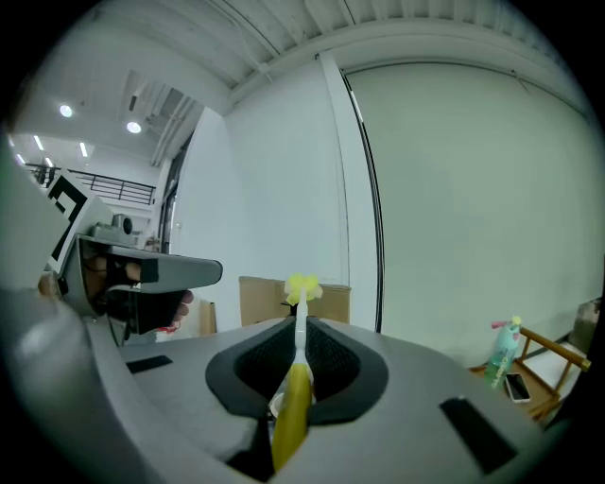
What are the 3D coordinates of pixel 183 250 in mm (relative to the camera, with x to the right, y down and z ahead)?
(-1308, 70, 1311)

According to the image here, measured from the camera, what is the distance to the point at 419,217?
549 mm

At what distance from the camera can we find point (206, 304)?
915 mm

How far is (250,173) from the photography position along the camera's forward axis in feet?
2.74

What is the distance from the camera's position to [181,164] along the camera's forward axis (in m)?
3.23

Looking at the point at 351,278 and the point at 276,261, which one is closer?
the point at 351,278

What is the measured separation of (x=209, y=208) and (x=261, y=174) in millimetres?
624

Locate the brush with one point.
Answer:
(300,354)

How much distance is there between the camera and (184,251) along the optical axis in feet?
4.23

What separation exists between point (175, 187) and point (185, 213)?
2.53 metres

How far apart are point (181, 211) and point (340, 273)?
198.8cm

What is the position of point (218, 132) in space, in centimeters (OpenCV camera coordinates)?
(-94.9, -127.2, 123.8)

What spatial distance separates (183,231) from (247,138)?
1221 mm

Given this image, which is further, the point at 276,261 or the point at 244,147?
the point at 244,147

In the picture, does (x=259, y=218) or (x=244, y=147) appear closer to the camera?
(x=259, y=218)

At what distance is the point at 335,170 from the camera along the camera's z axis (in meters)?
0.56

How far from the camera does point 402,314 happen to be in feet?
1.79

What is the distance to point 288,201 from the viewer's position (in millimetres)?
666
